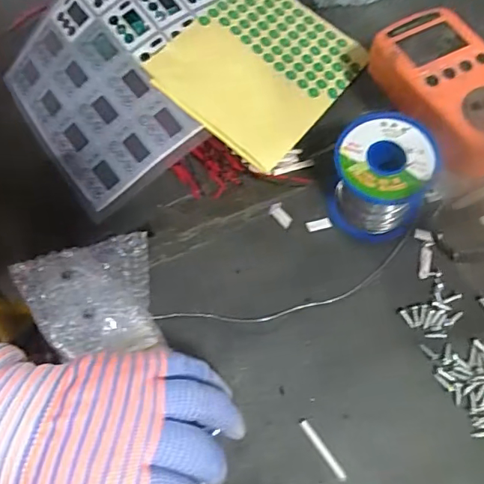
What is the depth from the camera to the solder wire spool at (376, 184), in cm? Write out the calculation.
Opposite edges: (383, 112), (383, 241)
Actual size across the line of sight ≈ 8.9 cm
Size in pixels = 241 - 112 = 129 px
Focal length ≈ 480 px
Depth = focal length · actual size / size in pixels = 480 · 8.9 / 129 = 33.1 cm
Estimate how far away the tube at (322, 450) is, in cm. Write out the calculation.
Opposite edges: (301, 420), (345, 481)
Actual size across the line of sight ≈ 4.6 cm
Size in pixels = √((345 - 301)² + (481 - 420)²) = 75 px
Depth = focal length · actual size / size in pixels = 480 · 4.6 / 75 = 29.4 cm
